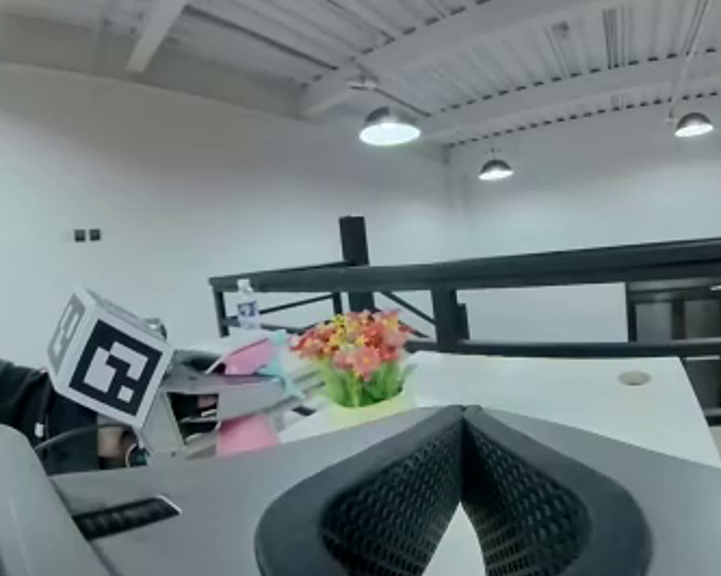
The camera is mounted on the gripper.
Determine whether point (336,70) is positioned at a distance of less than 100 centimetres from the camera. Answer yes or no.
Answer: no
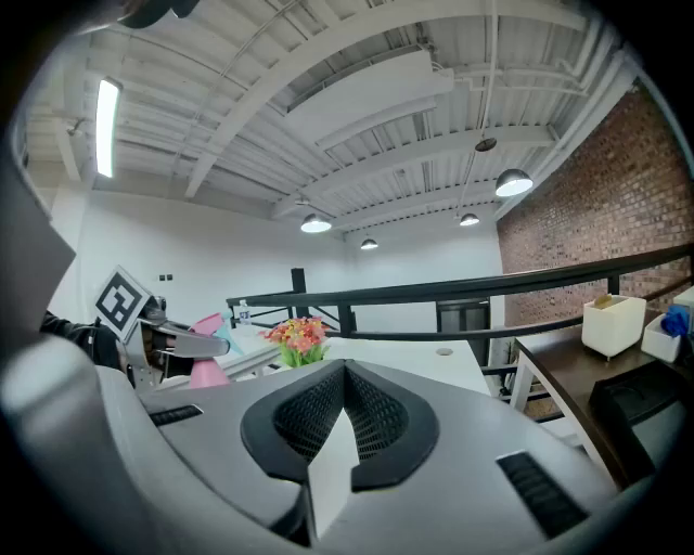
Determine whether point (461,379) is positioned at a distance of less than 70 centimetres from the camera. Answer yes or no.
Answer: yes
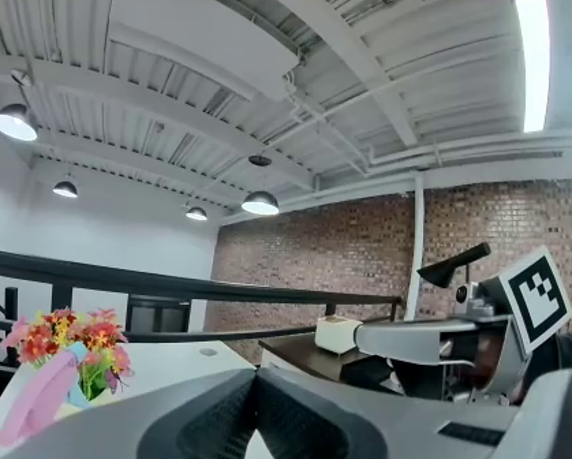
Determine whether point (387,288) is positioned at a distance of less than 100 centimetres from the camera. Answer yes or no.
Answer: no
